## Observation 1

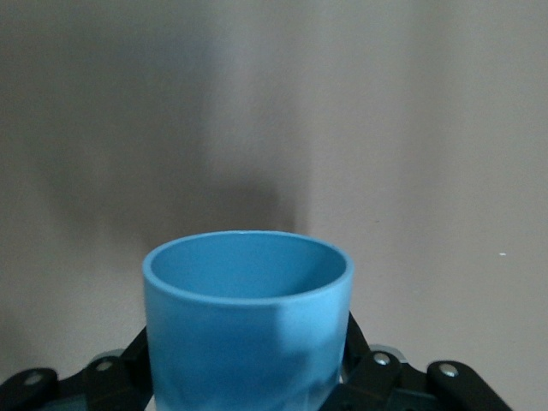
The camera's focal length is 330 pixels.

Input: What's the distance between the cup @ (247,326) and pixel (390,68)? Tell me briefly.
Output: 19.0 centimetres
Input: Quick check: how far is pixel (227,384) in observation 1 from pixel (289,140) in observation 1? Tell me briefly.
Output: 14.2 centimetres
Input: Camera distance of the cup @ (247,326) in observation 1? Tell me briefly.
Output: 9.4 centimetres.
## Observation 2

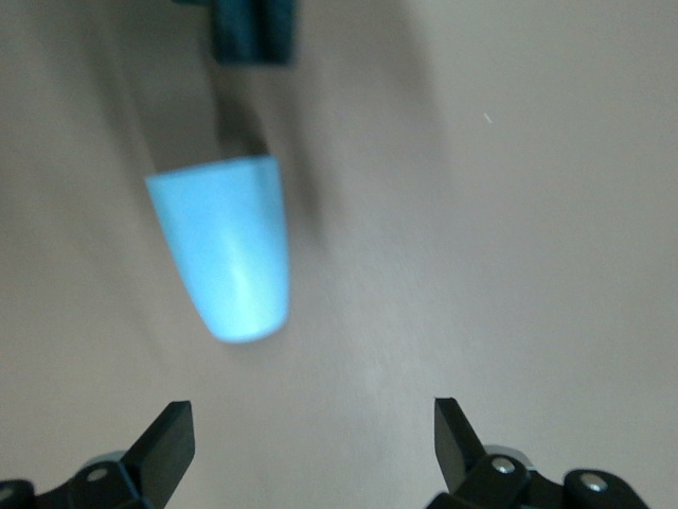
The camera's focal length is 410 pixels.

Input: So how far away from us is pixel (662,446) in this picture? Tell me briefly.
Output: Pixel (662,446) sits about 35.7 centimetres away.
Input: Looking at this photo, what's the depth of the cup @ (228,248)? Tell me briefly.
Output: About 21.7 centimetres from the camera.
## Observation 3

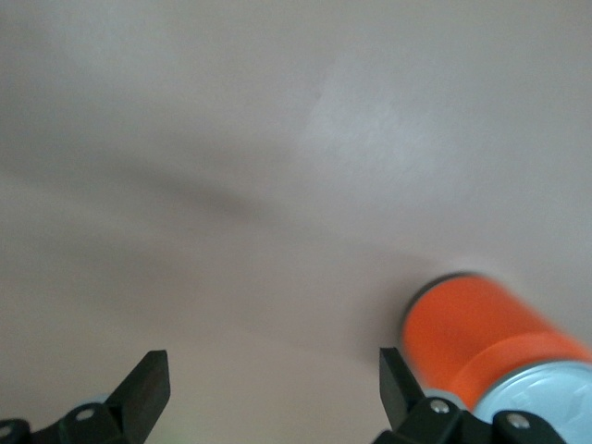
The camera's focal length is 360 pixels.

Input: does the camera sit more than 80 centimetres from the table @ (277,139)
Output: no
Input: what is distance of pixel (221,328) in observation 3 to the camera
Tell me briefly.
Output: The camera is 55.0 centimetres from pixel (221,328) in observation 3.
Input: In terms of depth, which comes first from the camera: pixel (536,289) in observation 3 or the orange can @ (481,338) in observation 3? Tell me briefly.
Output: The orange can @ (481,338) in observation 3, it seems.
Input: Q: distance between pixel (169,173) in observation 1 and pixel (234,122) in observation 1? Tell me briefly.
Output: roughly 4.9 centimetres
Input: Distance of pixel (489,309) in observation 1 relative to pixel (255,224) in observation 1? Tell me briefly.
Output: Approximately 17.7 centimetres.
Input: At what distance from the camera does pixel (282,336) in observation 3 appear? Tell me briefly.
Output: Close to 55.4 centimetres.
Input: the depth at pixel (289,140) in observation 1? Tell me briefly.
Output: Estimated at 20.2 centimetres.
